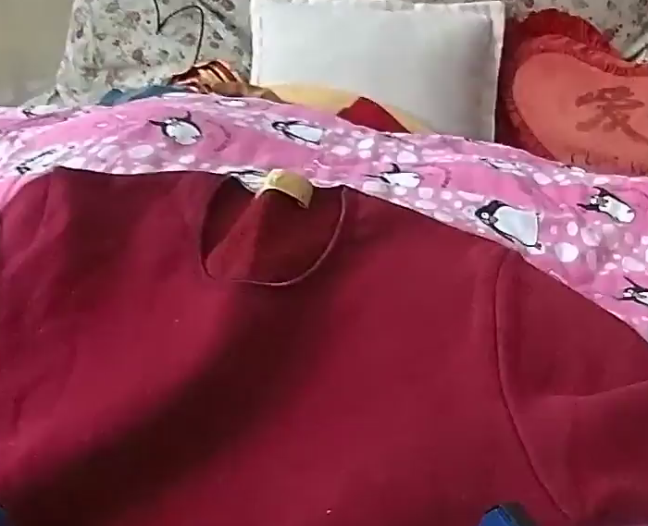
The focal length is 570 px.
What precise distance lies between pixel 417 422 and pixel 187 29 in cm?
89.3

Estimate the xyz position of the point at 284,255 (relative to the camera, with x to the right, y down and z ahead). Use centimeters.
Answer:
(-2.2, -0.4, 32.3)

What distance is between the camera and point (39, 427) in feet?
0.78

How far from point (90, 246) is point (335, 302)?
15.3 centimetres

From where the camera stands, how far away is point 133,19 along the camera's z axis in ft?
3.09

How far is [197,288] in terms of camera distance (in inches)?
11.85

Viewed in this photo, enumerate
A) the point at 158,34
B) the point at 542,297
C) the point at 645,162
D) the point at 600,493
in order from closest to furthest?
the point at 600,493 < the point at 542,297 < the point at 645,162 < the point at 158,34

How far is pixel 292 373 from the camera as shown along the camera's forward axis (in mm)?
263

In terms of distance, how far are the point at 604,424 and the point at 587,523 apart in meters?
0.04

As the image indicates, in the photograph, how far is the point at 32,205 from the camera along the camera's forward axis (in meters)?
0.34

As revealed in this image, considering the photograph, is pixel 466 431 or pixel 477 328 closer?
pixel 466 431

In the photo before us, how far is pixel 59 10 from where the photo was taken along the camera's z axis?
3.972 ft

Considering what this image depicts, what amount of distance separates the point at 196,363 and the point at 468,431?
5.06 inches

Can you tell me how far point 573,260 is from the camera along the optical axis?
380mm

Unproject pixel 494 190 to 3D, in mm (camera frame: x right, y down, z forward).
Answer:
(137, -60, 444)

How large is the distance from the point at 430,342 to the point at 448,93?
24.64 inches

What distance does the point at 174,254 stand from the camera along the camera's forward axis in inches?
12.94

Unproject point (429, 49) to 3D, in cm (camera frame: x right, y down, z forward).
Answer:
(16.5, -32.2, 81.0)

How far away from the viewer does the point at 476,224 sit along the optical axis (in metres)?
0.39

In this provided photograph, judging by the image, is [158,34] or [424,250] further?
[158,34]

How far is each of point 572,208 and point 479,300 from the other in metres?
0.21

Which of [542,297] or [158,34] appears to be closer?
[542,297]

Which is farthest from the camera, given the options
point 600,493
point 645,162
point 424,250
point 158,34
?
point 158,34
